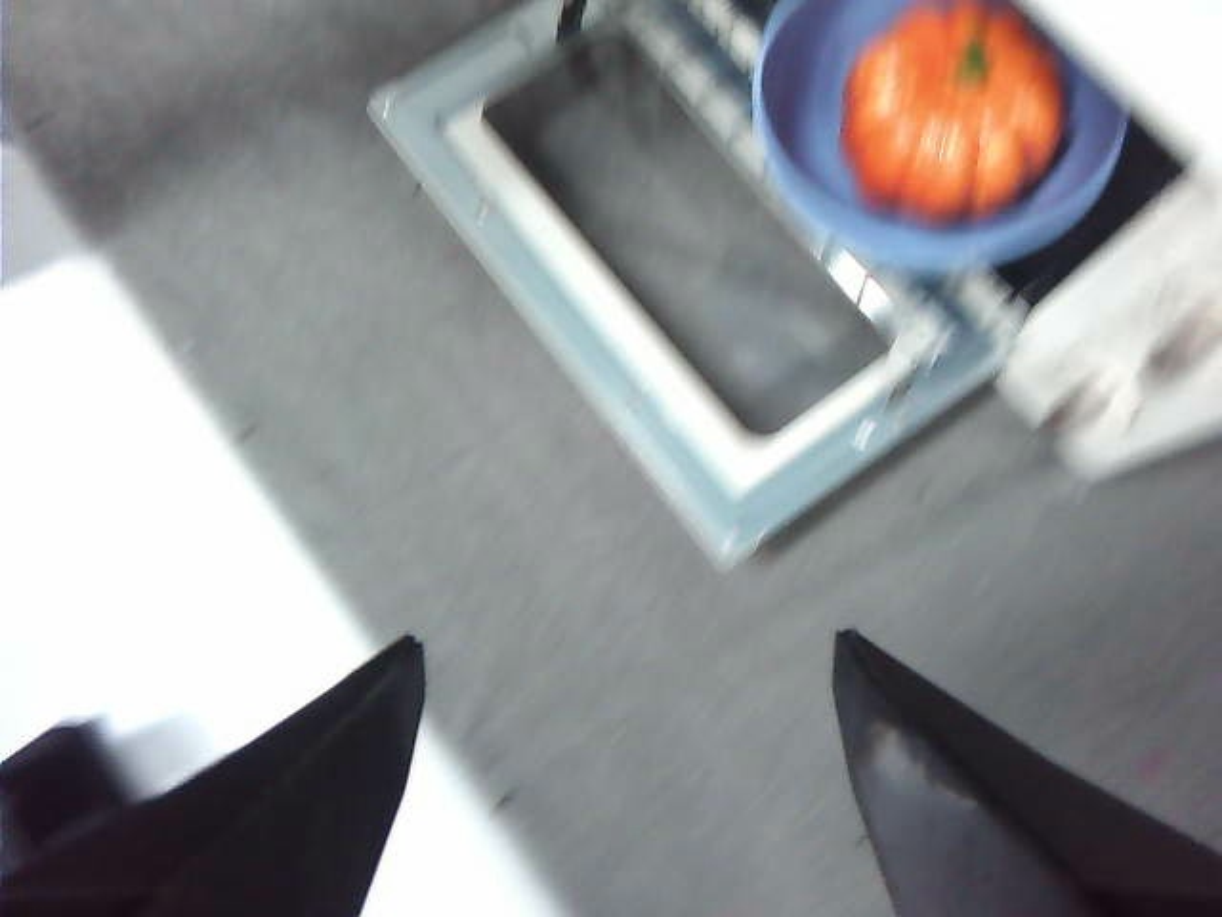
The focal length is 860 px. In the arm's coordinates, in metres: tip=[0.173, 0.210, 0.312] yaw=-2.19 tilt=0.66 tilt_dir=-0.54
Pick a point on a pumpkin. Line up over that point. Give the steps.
Pumpkin: pixel (951, 128)
Going straight down, the gripper lands at: (660, 696)
Gap right in the image ≈ 0.109 m
Gap up in the image ≈ 0.200 m
Image right, in the arm's axes = (cos(yaw), sin(yaw)) = (cos(-2.19), sin(-2.19)) = (-0.580, -0.814)
Image up, in the arm's axes = (-sin(yaw), cos(yaw)) = (0.814, -0.580)
Move = gap right · image right + gap up · image up = 0.109 · (-0.580, -0.814) + 0.200 · (0.814, -0.580) = (0.100, -0.205) m
Goal = tip + move = (0.173, 0.210) + (0.100, -0.205) = (0.273, 0.005) m
Distance to move = √(0.100² + (-0.205)²) = 0.228 m
Lined up before the move (within 0.02 m)? 0.228 ≥ 0.02, so no
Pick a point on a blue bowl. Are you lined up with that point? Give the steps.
Blue bowl: pixel (816, 39)
Going straight down, the gripper lands at: (660, 696)
Gap right in the image ≈ 0.065 m
Gap up in the image ≈ 0.255 m
Image right, in the arm's axes = (cos(yaw), sin(yaw)) = (cos(-2.19), sin(-2.19)) = (-0.580, -0.814)
Image up, in the arm's axes = (-sin(yaw), cos(yaw)) = (0.814, -0.580)
Move = gap right · image right + gap up · image up = 0.065 · (-0.580, -0.814) + 0.255 · (0.814, -0.580) = (0.170, -0.201) m
Goal = tip + move = (0.173, 0.210) + (0.170, -0.201) = (0.343, 0.009) m
Distance to move = √(0.170² + (-0.201)²) = 0.263 m
Lined up (within 0.02 m)? 0.263 ≥ 0.02, so no
